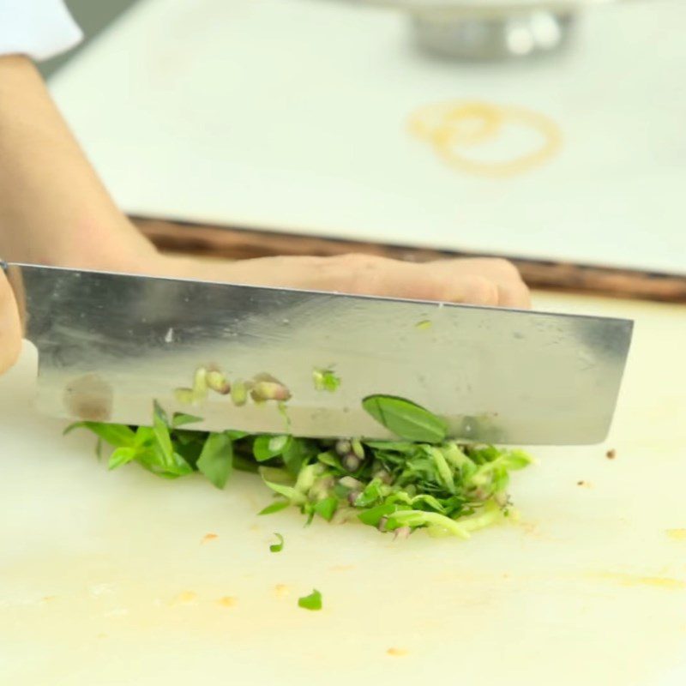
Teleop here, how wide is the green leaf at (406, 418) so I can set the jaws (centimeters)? around 1.1 centimeters
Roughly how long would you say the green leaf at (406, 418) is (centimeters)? around 2.6 centimeters
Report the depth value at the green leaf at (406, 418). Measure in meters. around 0.505 meters
